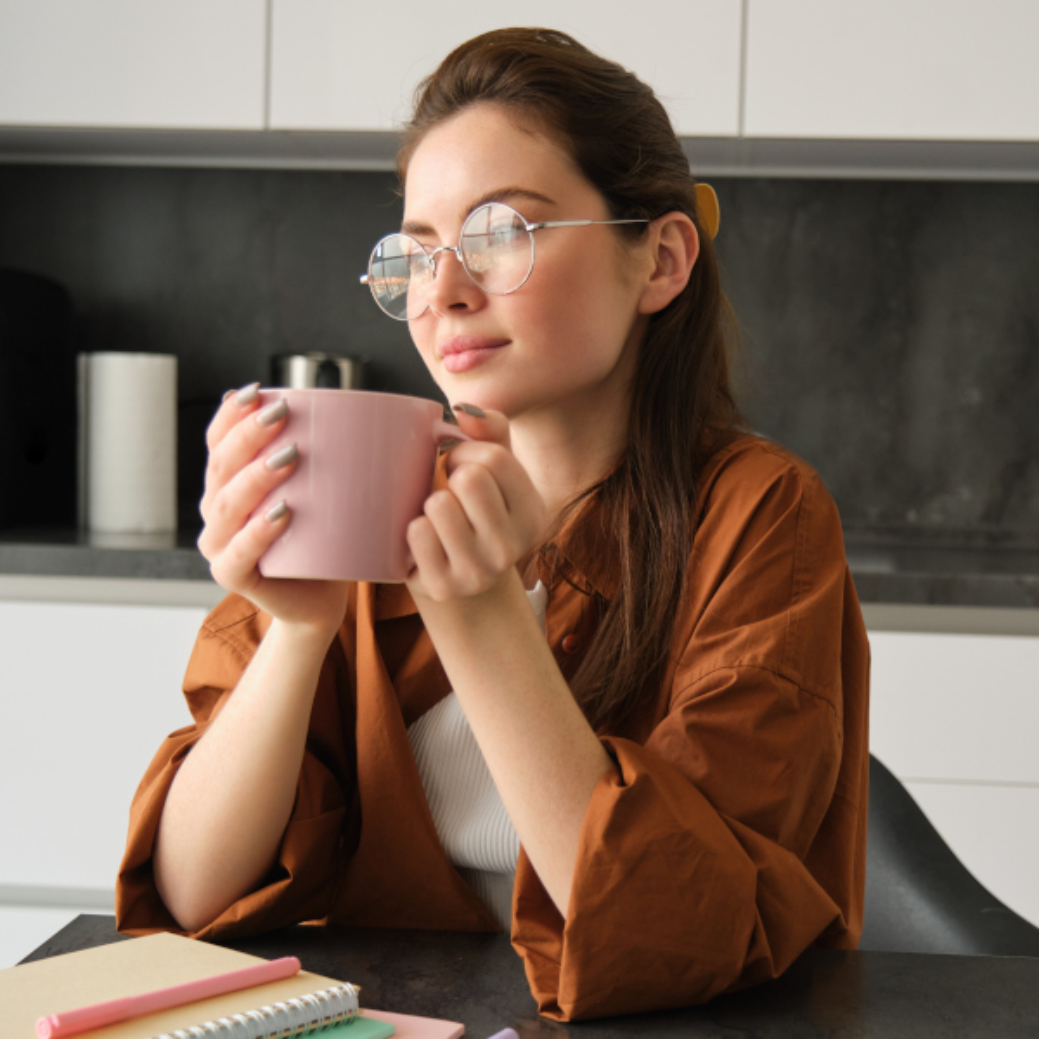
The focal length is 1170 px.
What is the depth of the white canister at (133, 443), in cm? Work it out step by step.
Edges: (127, 353), (126, 535)
True size ≈ 33.4 cm
Apparent size = √((127 - 126)² + (535 - 353)²) = 182 px
Distance = focal length × true size / apparent size = 1170 × 33.4 / 182 = 214.7 cm
